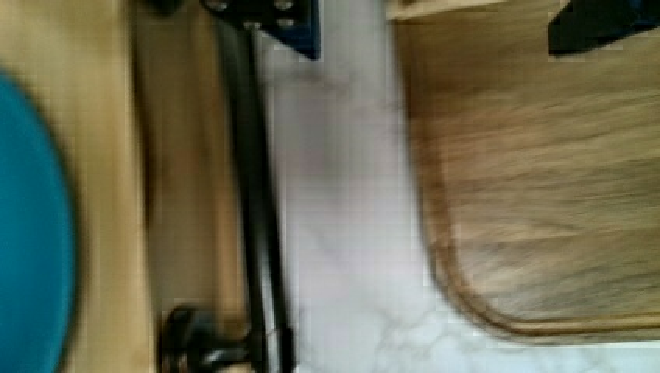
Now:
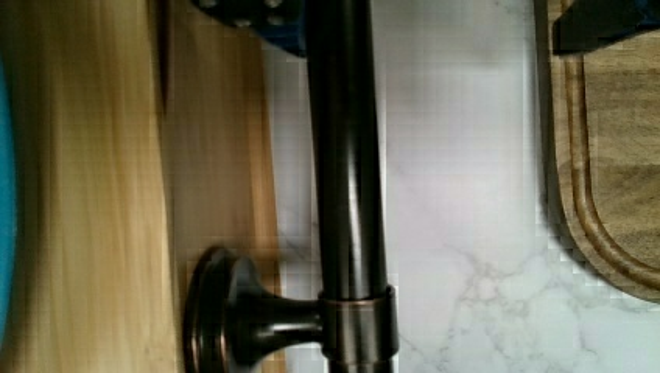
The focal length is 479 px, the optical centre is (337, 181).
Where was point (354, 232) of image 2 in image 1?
[265, 291]
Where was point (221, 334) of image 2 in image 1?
[183, 356]
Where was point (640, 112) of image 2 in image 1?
[486, 205]
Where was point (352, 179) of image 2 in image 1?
[264, 258]
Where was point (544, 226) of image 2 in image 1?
[434, 289]
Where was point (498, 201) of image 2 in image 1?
[401, 272]
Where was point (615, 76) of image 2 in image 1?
[466, 182]
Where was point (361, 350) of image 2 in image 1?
[270, 366]
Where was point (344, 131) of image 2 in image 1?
[259, 230]
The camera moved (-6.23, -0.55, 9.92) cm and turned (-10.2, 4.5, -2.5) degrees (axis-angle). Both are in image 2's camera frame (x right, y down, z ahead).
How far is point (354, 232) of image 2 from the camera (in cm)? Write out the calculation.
Same point in image 1: (265, 291)
Lens distortion: small
Corrected for the turn = (265, 291) rotated by (10.2, -4.5, 2.5) degrees = (225, 201)
Parallax in x = 225 - 354 = -129 px
Pixels from centre = 225 - 337 = -112 px
Depth = (focal length * move right - pixels from centre * move ahead) / parallax = (479 * (-6.23) - (-112) * 9.92) / (-129) = (-2984.17 - (-1111.04)) / (-129) = -1873.13 / (-129) = 14.5 cm
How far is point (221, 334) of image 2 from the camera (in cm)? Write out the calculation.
Same point in image 1: (183, 356)
Lens distortion: small
Corrected for the turn = (183, 356) rotated by (10.2, -4.5, 2.5) degrees = (143, 260)
Parallax in x = 143 - 221 = -78 px
Pixels from centre = 143 - 337 = -194 px
Depth = (focal length * move right - pixels from centre * move ahead) / parallax = (479 * (-6.23) - (-194) * 9.92) / (-78) = (-2984.17 - (-1924.48)) / (-78) = -1059.69 / (-78) = 13.6 cm
